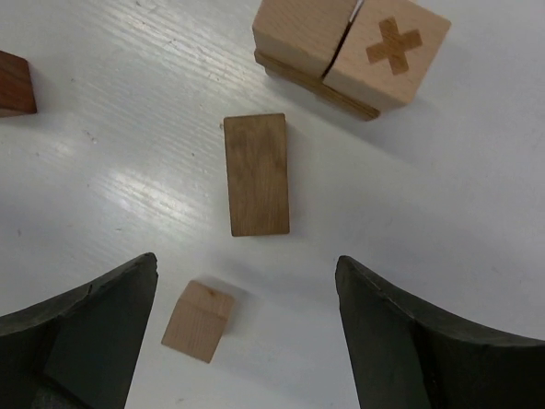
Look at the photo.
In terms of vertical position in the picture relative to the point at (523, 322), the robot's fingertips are further up.
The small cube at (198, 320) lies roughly 2.5 inches from the fingertips.
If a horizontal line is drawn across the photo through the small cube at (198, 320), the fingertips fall above it.
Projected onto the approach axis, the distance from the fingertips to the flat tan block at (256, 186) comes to 1.8 inches.
